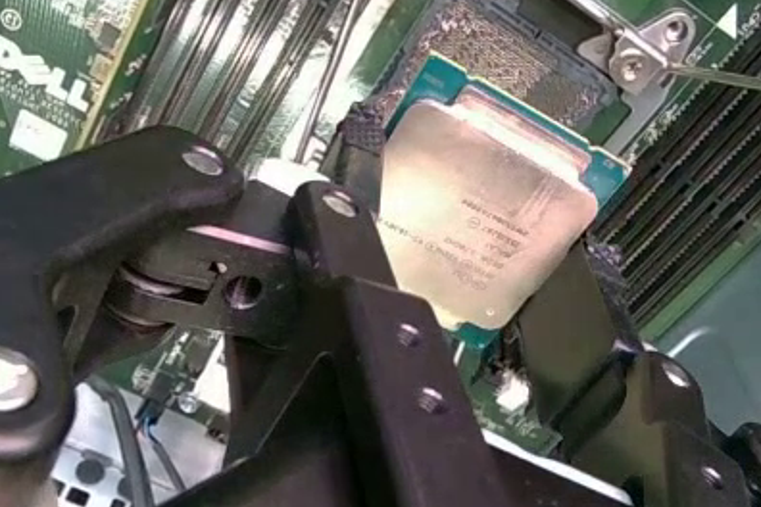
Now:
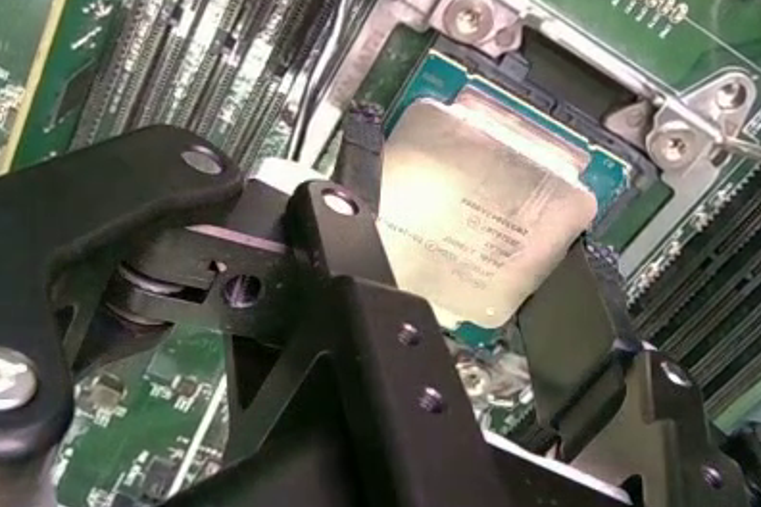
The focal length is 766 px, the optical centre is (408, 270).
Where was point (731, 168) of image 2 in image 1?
[676, 89]
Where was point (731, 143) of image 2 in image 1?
[676, 67]
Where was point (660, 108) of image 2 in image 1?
[619, 37]
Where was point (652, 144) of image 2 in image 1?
[613, 67]
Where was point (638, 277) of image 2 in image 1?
hidden
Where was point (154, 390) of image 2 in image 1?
hidden
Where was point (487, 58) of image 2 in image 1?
out of view
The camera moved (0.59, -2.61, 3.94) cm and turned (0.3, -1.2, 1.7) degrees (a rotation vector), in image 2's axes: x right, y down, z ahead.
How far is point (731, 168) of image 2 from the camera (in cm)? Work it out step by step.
In image 1: (676, 89)
Lens distortion: small
With the camera's turn undone = (676, 89) rotated by (-0.3, 1.2, -1.7) degrees = (688, 84)
Parallax in y = 84 - 168 = -84 px
Pixels from centre = 84 - 270 = -186 px
Depth = (focal length * move down - pixels from centre * move ahead) / parallax = (766 * (-2.61) - (-186) * 3.94) / (-84) = (-1999.26 - (-732.84)) / (-84) = -1266.42 / (-84) = 15.1 cm
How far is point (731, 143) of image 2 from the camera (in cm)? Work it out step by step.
In image 1: (676, 67)
Lens distortion: small
With the camera's turn undone = (676, 67) rotated by (-0.3, 1.2, -1.7) degrees = (688, 62)
Parallax in y = 62 - 143 = -81 px
Pixels from centre = 62 - 270 = -208 px
Depth = (focal length * move down - pixels from centre * move ahead) / parallax = (766 * (-2.61) - (-208) * 3.94) / (-81) = (-1999.26 - (-819.52)) / (-81) = -1179.74 / (-81) = 14.6 cm
